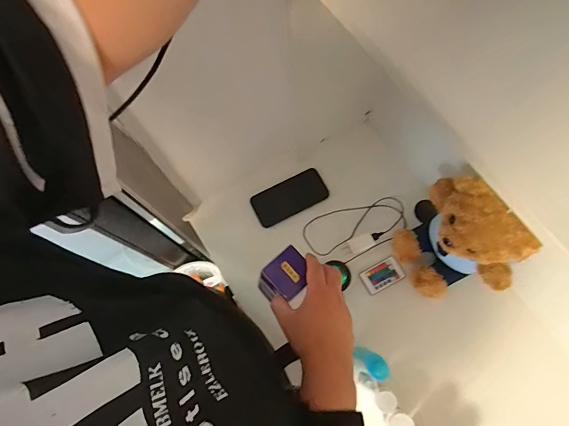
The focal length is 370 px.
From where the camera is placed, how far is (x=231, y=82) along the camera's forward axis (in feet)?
1.913

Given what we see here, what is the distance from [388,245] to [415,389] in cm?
27.7

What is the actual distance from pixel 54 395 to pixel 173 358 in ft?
0.329

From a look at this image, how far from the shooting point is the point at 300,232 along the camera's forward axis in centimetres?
77.7

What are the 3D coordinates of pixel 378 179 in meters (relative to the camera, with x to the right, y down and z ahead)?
(0.202, -0.073, 0.792)

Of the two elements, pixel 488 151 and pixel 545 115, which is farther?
pixel 488 151

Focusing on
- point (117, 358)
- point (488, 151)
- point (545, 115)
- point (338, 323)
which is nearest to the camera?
point (117, 358)

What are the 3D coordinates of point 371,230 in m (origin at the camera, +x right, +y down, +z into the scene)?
(0.182, 0.036, 0.774)

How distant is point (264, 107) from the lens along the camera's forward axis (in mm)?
671

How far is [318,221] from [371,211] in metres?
0.114

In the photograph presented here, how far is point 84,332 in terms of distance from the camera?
250 mm

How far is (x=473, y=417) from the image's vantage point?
0.678m

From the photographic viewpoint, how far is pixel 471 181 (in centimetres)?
58.6

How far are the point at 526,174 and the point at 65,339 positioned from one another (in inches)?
26.75

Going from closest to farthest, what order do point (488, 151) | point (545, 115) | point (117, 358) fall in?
point (117, 358)
point (545, 115)
point (488, 151)

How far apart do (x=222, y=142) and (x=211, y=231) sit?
0.211 meters

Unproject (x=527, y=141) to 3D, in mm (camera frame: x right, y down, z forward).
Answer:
(394, -117, 597)

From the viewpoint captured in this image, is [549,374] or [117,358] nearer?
[117,358]

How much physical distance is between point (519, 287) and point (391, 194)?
0.291 meters

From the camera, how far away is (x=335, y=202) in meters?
0.802

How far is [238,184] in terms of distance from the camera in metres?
0.812

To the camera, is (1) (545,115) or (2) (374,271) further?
(2) (374,271)

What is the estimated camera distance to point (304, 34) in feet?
1.801
